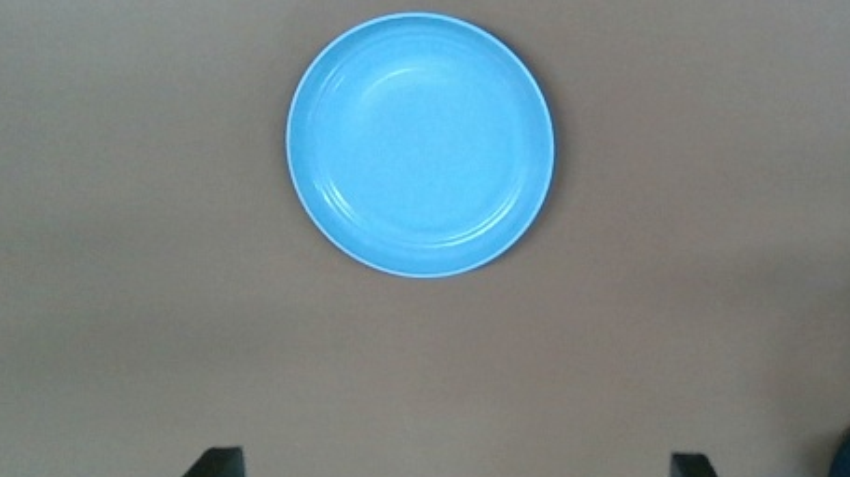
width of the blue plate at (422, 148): 201 millimeters.
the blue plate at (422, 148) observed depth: 555 millimeters.
